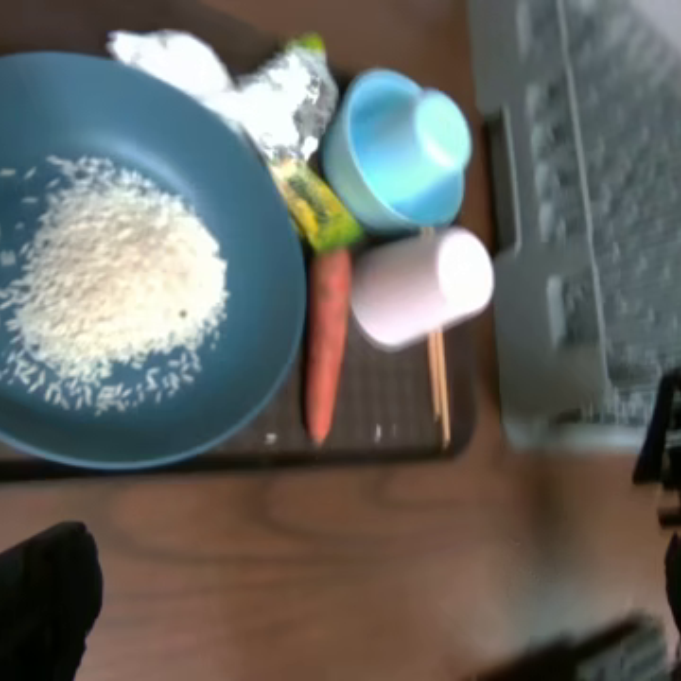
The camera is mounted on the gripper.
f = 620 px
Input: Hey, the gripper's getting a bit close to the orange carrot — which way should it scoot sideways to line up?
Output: left
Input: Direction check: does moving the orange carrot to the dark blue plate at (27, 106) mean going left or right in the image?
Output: left
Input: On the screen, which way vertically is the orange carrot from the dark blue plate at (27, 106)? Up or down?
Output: down
